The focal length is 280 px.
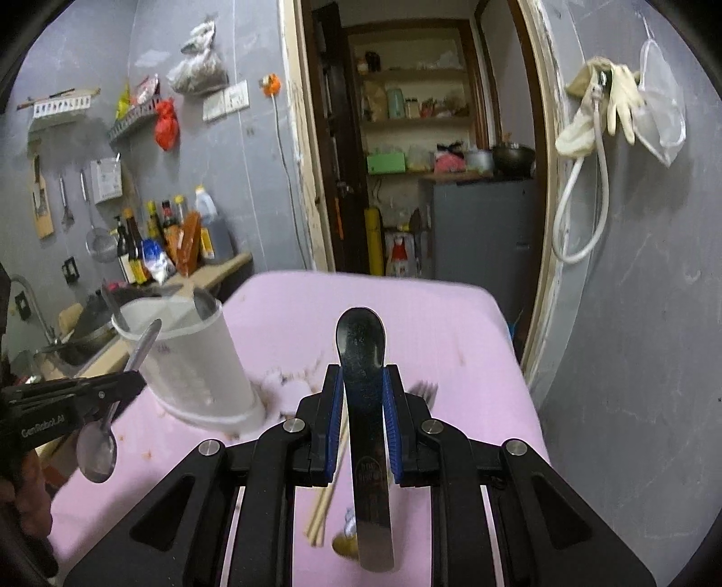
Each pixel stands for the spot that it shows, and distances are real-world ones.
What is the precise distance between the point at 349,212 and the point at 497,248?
790mm

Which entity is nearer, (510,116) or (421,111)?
(510,116)

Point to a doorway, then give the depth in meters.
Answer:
[424,158], 1.710 meters

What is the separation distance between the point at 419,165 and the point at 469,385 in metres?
1.805

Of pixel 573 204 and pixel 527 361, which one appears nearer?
pixel 573 204

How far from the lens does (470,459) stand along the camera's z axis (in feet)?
0.195

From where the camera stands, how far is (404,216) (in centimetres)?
188.1

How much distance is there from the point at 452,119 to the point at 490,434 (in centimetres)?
199.3

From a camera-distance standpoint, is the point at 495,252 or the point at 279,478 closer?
the point at 279,478

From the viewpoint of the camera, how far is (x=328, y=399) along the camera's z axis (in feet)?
0.305

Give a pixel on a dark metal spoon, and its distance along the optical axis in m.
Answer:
(361,334), 0.126 m

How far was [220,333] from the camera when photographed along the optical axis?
21.6 centimetres

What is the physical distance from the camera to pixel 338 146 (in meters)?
1.353

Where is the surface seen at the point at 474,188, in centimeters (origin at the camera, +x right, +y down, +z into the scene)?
(45.0, -43.8, 94.8)

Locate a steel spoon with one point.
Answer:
(97, 447)

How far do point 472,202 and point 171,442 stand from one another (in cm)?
113.2

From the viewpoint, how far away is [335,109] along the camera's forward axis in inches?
49.08

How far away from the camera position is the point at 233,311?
467 millimetres

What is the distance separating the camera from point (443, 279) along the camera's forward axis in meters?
1.147

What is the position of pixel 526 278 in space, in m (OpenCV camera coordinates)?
(0.759, -0.104, 1.085)
